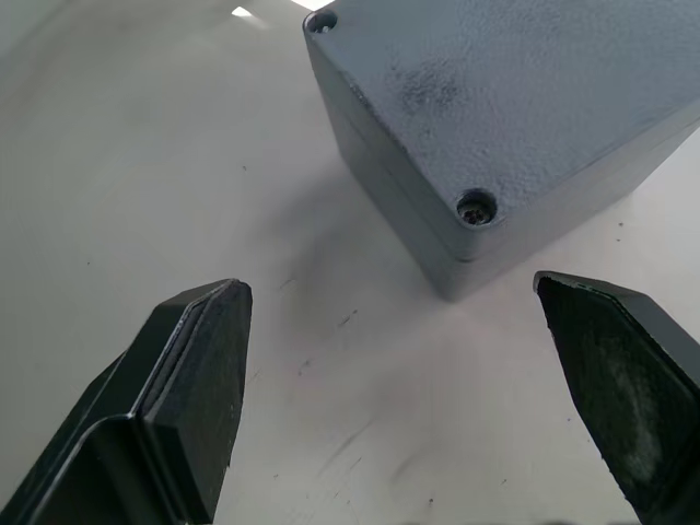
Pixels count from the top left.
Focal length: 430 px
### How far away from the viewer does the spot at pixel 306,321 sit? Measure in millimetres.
131

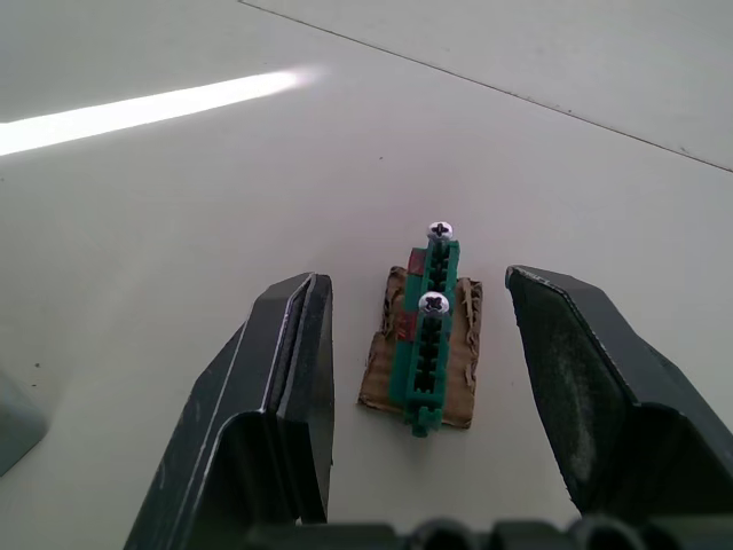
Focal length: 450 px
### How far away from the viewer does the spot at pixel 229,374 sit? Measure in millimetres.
64

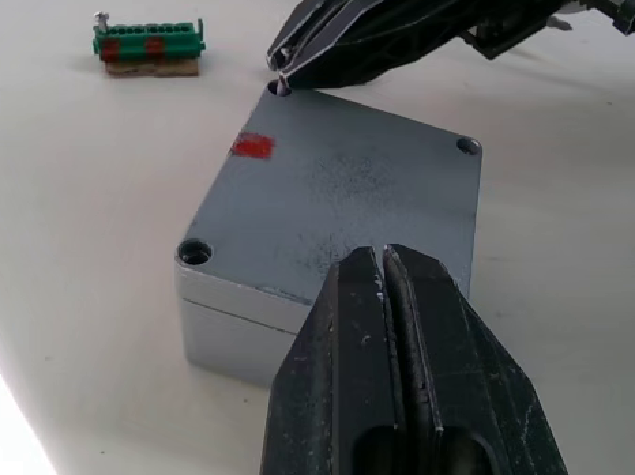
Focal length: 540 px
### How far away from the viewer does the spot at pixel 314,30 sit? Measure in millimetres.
159

